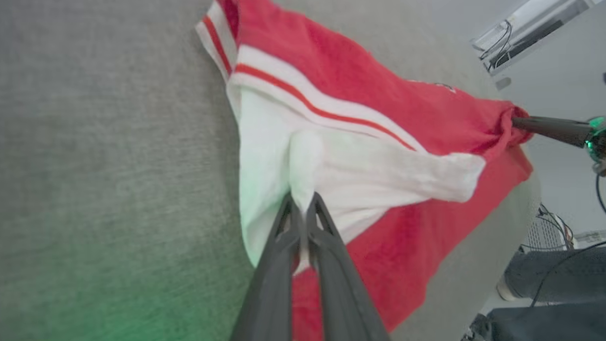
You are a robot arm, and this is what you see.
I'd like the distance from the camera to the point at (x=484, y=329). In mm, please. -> 547
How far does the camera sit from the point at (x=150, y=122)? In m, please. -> 0.108
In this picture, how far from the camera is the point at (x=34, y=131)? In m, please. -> 0.088
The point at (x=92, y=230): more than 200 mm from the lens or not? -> No
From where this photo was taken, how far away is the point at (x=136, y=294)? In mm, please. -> 90
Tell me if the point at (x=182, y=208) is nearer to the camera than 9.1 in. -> Yes
